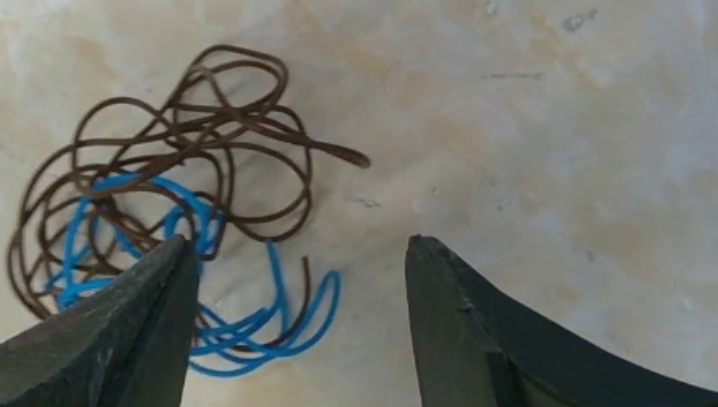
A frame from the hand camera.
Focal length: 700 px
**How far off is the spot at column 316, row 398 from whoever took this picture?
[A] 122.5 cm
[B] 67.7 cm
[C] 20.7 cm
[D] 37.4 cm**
[C] 20.7 cm

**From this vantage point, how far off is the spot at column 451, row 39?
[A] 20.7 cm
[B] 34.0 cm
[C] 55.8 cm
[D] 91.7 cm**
[A] 20.7 cm

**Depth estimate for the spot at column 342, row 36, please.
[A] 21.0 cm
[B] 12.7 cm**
[A] 21.0 cm

